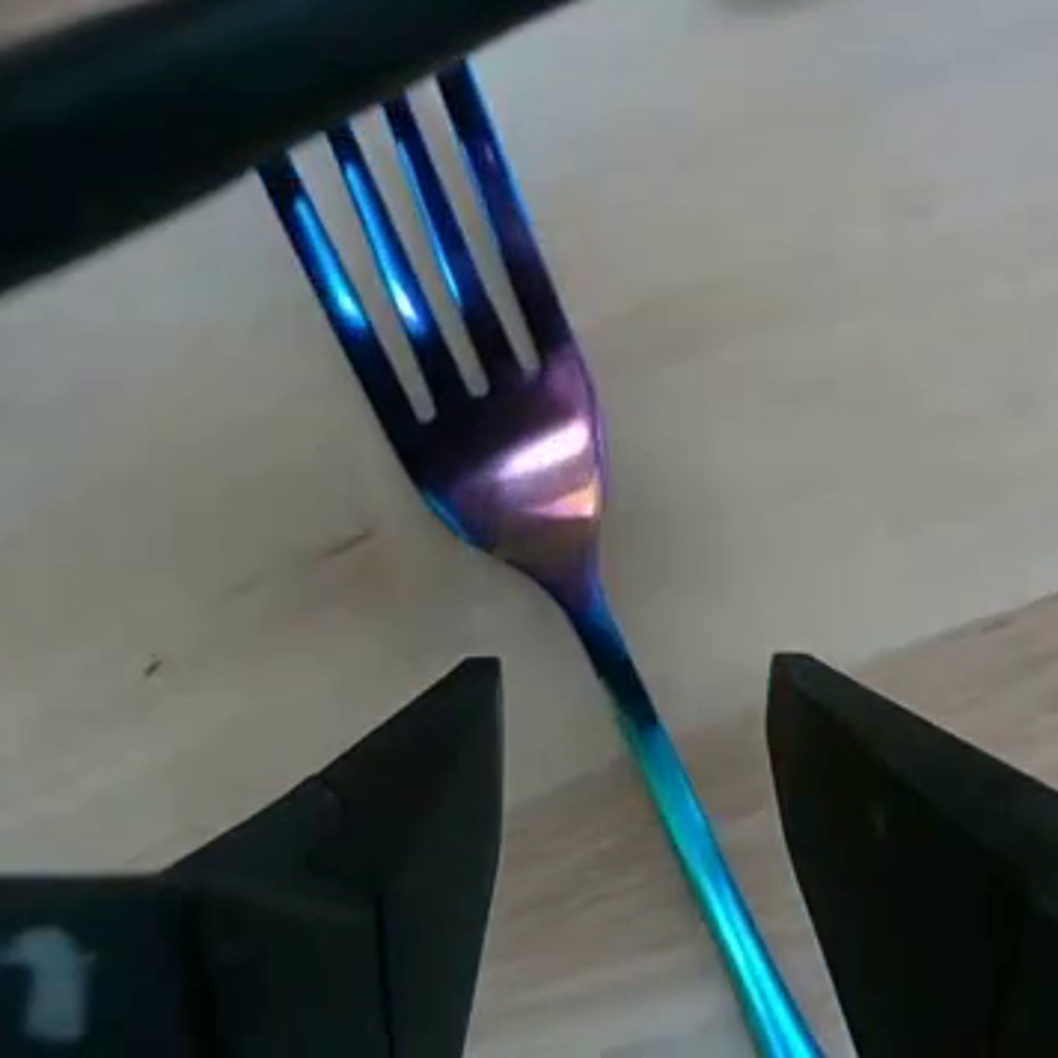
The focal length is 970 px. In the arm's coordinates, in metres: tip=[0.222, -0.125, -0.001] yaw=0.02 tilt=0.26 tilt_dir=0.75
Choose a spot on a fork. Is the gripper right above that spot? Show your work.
Fork: pixel (509, 462)
Spot straight below the gripper: (620, 665)
Offset right in the image ≈ -0.013 m
Offset up in the image ≈ 0.026 m
Image right, in the arm's axes = (cos(yaw), sin(yaw)) = (cos(0.02), sin(0.02)) = (1.000, 0.020)
Image up, in the arm's axes = (-sin(yaw), cos(yaw)) = (-0.020, 1.000)
Move = offset right × image right + offset up × image up = -0.013 × (1.000, 0.020) + 0.026 × (-0.020, 1.000) = (-0.014, 0.026) m
New position = tip + move = (0.222, -0.125) + (-0.014, 0.026) = (0.208, -0.099) m
Distance to move = √((-0.014)² + 0.026²) = 0.030 m
Lined up (within 0.02 m)? 0.030 ≥ 0.02, so no
